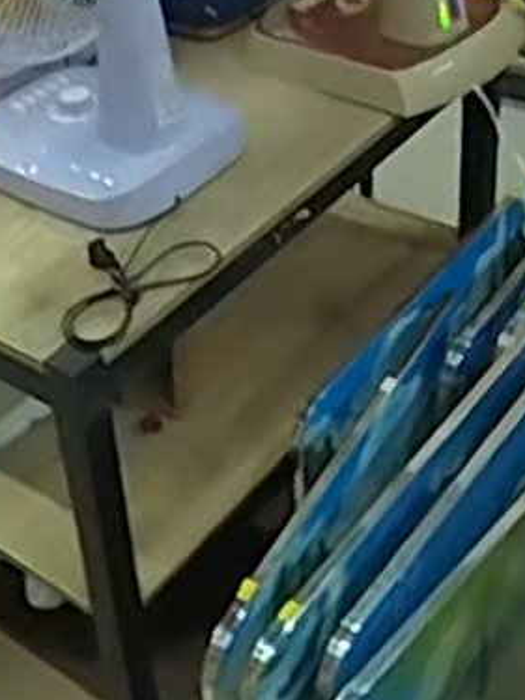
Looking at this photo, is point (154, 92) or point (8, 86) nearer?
point (154, 92)

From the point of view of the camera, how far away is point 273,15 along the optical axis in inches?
65.46

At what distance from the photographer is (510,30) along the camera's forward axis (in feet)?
4.998

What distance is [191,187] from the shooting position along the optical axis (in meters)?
1.325

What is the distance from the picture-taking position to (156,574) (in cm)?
139.4

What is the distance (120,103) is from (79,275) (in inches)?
8.96

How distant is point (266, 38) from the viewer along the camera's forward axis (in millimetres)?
1605

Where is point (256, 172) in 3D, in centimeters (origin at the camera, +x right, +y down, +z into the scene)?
(-0.6, -20.1, 139.5)

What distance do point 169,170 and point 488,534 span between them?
488mm

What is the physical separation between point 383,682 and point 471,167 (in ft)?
2.459

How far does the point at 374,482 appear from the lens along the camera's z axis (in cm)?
141.4

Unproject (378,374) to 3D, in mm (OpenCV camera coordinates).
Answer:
(135, 27, 1489)

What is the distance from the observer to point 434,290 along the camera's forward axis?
5.421 feet

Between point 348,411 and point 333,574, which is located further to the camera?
point 348,411

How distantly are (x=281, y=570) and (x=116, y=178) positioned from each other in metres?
0.445

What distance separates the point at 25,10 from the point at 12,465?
59.0cm

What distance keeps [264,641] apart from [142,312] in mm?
321

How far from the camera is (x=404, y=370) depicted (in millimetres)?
1448

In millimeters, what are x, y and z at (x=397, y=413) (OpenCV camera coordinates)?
(151, 69, 1435)

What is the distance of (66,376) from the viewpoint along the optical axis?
3.670 ft
